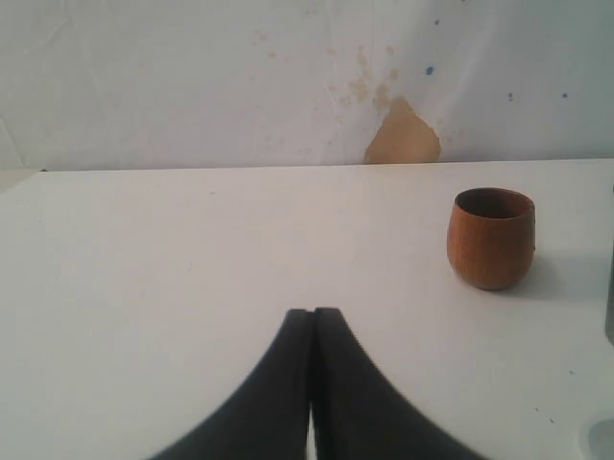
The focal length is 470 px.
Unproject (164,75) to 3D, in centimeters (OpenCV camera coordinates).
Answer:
(-21.8, -20.5, 72.9)

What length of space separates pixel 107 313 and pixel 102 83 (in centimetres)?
43.9

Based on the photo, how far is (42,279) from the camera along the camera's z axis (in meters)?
0.516

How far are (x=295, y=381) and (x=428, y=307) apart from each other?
362 mm

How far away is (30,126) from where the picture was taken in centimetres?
80.1

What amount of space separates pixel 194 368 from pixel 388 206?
326 mm

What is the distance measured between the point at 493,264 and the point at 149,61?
0.575 meters

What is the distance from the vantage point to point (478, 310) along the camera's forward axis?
411 mm

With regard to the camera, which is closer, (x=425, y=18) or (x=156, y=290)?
(x=156, y=290)

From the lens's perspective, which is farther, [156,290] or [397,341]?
[156,290]

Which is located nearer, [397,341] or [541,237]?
[397,341]

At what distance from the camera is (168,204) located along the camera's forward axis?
2.187 feet

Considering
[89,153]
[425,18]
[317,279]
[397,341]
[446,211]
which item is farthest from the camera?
[89,153]

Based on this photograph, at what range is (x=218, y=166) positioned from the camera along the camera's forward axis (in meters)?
0.787

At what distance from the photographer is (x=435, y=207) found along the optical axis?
59.2 cm

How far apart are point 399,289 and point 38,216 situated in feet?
1.692

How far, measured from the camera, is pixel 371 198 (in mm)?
631

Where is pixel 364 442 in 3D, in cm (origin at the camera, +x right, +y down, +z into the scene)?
(0.8, 3.1, 6.3)

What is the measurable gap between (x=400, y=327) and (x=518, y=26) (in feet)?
1.502

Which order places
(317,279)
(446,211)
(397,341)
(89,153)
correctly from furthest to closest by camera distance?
(89,153) → (446,211) → (317,279) → (397,341)

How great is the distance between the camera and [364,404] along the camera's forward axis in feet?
0.243

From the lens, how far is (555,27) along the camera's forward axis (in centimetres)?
62.5

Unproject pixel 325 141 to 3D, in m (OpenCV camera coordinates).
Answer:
(0.030, -0.106, 0.741)
